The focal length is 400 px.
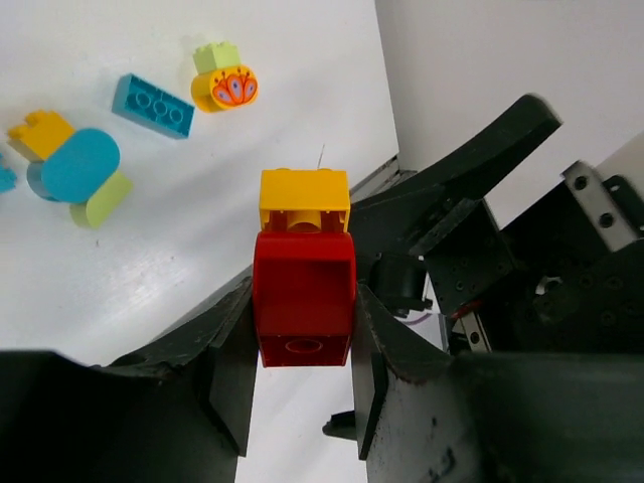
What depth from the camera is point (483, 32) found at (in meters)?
0.606

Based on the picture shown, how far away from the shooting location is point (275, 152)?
1.609ft

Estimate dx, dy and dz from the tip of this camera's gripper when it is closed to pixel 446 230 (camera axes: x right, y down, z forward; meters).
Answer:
(0.073, -0.024, 0.064)

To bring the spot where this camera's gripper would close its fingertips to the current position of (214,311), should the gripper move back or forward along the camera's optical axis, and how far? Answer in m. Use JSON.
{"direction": "back", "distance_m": 0.042}

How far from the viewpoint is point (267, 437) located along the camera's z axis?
53.1 cm

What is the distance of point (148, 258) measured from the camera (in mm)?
373

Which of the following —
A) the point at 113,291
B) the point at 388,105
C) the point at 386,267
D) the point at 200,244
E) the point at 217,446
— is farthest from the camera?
the point at 388,105

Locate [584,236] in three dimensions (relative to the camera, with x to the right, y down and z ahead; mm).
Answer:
(111, -3, 166)

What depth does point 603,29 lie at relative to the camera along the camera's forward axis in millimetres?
522

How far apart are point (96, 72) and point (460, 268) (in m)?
0.322

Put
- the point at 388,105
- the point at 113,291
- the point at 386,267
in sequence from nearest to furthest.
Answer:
1. the point at 113,291
2. the point at 386,267
3. the point at 388,105

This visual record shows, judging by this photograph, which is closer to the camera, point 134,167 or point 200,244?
point 134,167

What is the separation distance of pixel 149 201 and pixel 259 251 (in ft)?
0.934

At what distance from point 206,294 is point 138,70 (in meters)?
0.227

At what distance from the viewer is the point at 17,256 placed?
29.1 cm

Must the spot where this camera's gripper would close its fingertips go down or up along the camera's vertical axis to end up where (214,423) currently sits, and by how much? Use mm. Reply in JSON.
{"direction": "down", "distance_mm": 21}

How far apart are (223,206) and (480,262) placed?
310 mm

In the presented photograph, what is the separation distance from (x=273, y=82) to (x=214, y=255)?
8.67 inches

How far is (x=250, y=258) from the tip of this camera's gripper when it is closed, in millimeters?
336

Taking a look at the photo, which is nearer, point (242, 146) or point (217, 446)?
point (217, 446)

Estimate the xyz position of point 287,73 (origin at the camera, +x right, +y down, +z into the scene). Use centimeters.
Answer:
(-4.4, -21.4, 49.3)

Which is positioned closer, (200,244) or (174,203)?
(174,203)

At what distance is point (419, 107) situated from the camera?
0.728 meters

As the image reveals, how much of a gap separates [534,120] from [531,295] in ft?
0.255

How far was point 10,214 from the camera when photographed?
0.286 metres

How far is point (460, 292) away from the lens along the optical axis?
0.203m

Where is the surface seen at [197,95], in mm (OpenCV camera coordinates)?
(-123, -148, 388)
